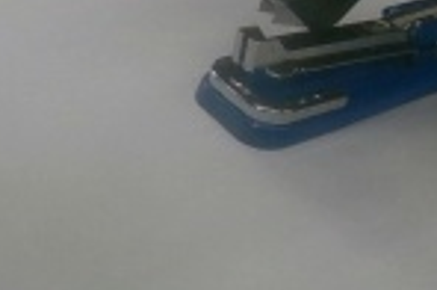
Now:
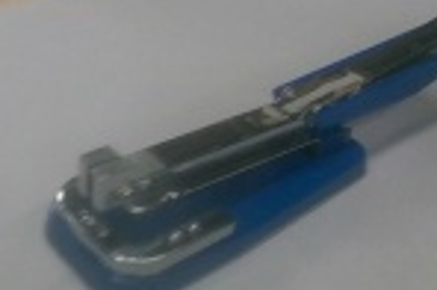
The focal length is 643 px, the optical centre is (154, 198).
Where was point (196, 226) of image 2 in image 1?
[318, 96]
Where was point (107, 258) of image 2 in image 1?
[250, 108]
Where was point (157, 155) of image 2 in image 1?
[293, 39]
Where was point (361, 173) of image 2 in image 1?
out of view
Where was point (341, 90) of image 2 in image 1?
out of view
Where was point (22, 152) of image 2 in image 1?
[173, 47]
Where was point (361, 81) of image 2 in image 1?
out of view
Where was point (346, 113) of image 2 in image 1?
out of view
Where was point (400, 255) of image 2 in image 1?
out of view
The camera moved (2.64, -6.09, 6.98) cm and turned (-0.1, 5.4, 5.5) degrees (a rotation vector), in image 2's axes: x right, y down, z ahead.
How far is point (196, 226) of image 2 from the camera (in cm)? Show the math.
Match in image 1: (318, 96)
Lens distortion: small
Without the rotation = (318, 96) rotated by (0.1, -5.4, -5.5) degrees = (245, 85)
Parallax in y = 85 - 226 = -141 px
Pixels from centre = 85 - 198 = -113 px
Depth = (focal length × move down - pixels from centre × move ahead) / parallax = (643 × (-6.09) - (-113) × 6.98) / (-141) = (-3915.87 - (-788.74)) / (-141) = -3127.13 / (-141) = 22.2 cm
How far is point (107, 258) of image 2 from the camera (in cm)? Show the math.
Match in image 1: (250, 108)
Lens distortion: small
Without the rotation = (250, 108) rotated by (0.1, -5.4, -5.5) degrees = (180, 102)
Parallax in y = 102 - 258 = -156 px
Pixels from centre = 102 - 198 = -96 px
Depth = (focal length × move down - pixels from centre × move ahead) / parallax = (643 × (-6.09) - (-96) × 6.98) / (-156) = (-3915.87 - (-670.08)) / (-156) = -3245.79 / (-156) = 20.8 cm
